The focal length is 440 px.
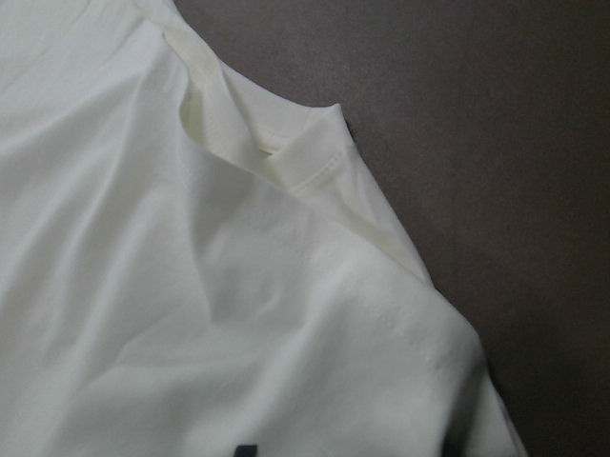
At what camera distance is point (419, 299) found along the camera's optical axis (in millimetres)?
160

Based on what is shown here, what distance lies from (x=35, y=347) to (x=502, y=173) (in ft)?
0.747

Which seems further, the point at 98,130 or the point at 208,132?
the point at 98,130

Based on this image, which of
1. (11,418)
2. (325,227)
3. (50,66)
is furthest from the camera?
(50,66)

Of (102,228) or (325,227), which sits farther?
(102,228)

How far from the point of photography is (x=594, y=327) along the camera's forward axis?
15.0 centimetres

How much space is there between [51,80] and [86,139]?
63 millimetres

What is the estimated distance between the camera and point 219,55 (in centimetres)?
23.9

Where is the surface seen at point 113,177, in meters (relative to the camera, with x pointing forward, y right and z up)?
(0.221, -0.096, 0.025)

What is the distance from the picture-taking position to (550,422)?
0.482 ft

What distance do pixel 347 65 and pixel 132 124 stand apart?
0.374 feet

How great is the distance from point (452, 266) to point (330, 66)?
112 mm

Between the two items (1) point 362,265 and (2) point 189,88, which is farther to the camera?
(2) point 189,88

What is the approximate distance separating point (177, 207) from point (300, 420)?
11.1 cm

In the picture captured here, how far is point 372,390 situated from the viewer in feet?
0.532

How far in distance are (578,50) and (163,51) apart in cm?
20.3

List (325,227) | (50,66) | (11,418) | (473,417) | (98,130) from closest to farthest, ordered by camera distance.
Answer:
1. (473,417)
2. (325,227)
3. (11,418)
4. (98,130)
5. (50,66)

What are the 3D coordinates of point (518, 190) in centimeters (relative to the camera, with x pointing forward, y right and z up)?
(17.0, 8.2, 1.4)

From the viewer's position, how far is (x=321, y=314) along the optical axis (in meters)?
0.174

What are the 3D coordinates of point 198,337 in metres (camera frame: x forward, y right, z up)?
(0.188, -0.046, -0.047)

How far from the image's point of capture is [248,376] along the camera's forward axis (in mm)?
176

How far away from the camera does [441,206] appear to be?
0.585ft

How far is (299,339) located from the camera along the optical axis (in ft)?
0.572
